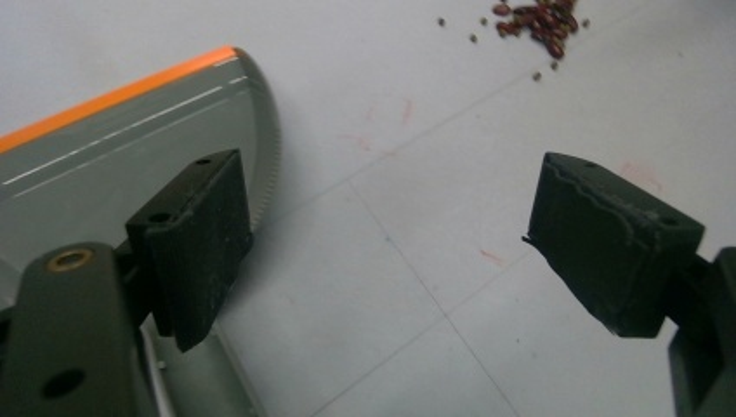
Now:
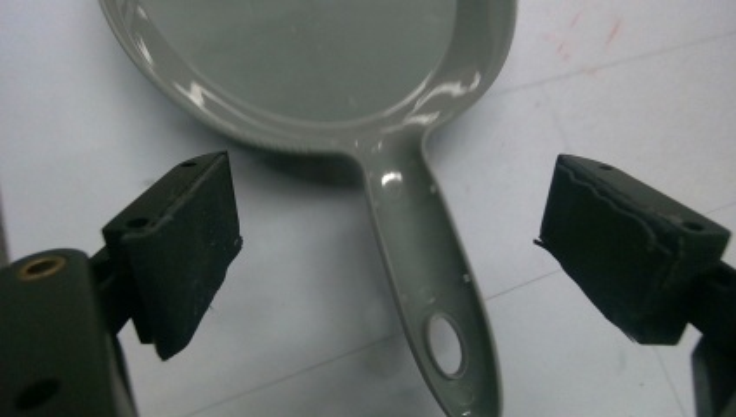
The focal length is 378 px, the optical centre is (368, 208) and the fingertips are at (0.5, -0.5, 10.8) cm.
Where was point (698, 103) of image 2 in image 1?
[499, 151]
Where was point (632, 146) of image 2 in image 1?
[446, 210]
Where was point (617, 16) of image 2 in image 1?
[407, 98]
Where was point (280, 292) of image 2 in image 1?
out of view
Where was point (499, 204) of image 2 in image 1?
[326, 307]
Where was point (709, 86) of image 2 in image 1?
[504, 133]
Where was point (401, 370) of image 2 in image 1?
out of view
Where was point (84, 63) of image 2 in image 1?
out of view
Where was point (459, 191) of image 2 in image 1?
[283, 306]
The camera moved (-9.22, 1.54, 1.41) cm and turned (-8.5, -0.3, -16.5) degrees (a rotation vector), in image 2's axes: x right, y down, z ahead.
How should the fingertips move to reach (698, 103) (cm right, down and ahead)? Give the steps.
Same point in image 1: (499, 151)
Lens distortion: small
Without the rotation = (499, 151) rotated by (8.5, 0.3, 16.5) degrees = (524, 134)
Shift in x = 524 - 698 = -174 px
Pixels from centre = 524 - 368 = 156 px
Depth = (focal length · move right - pixels from centre · move ahead) / shift = (378 · (-9.22) - 156 · 1.41) / (-174) = (-3485.16 - 219.96) / (-174) = -3705.12 / (-174) = 21.3 cm
Right of the camera ≈ 18.8 cm
Down from the camera ≈ -6.0 cm
From the fingertips = (right, down, depth) - fingertips = (18.8, -6.0, 21.3) - (0.5, -0.5, 10.8) = (18.3, -5.5, 10.5) cm
Between the fingers? no
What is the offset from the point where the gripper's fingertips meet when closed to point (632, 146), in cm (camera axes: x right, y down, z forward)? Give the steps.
Same point in image 1: (446, 210)
Lens distortion: small
Without the rotation = (446, 210) rotated by (8.5, 0.3, 16.5) degrees = (453, 177)
Shift in x = 453 - 632 = -179 px
Pixels from centre = 453 - 368 = 85 px
Depth = (focal length · move right - pixels from centre · move ahead) / shift = (378 · (-9.22) - 85 · 1.41) / (-179) = (-3485.16 - 119.85) / (-179) = -3605.01 / (-179) = 20.1 cm
Right of the camera ≈ 14.2 cm
Down from the camera ≈ -3.4 cm
From the fingertips = (right, down, depth) - fingertips = (14.2, -3.4, 20.1) - (0.5, -0.5, 10.8) = (13.7, -2.9, 9.3) cm
Between the fingers? no
